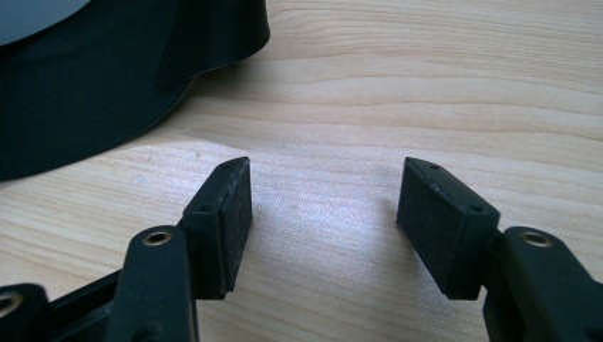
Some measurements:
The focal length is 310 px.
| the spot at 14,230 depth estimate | 10.7 cm |
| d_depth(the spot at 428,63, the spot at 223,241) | 7.8 cm |
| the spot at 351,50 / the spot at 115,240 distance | 12.9 cm |
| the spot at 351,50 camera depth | 15.0 cm |
